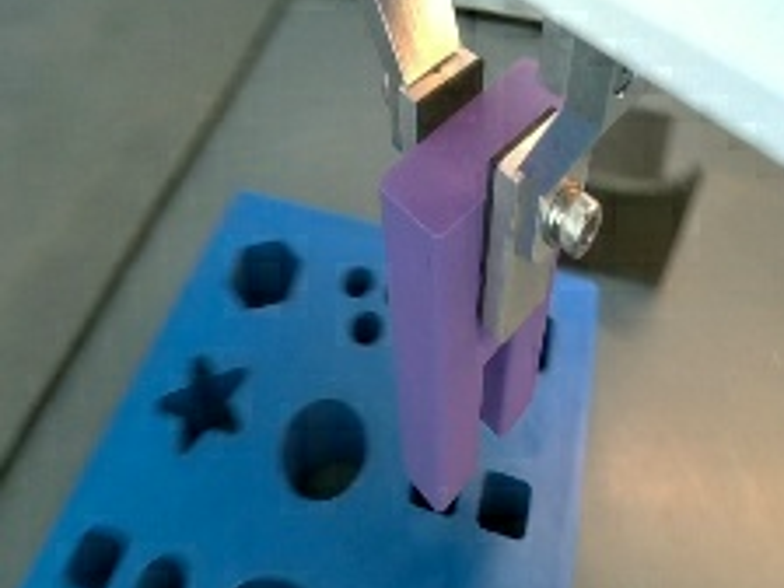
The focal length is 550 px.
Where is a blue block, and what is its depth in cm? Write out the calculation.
Pixel: (246, 502)
Edge pixels: (93, 459), (567, 582)
Apparent size = √((567 − 93)² + (582 − 459)²) = 490 px
Actual size ≈ 22.7 cm
Distance = focal length × actual size / apparent size = 550 × 22.7 / 490 = 25.5 cm
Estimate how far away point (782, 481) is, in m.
0.319
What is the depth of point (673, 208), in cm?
34.2
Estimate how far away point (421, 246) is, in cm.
12.6
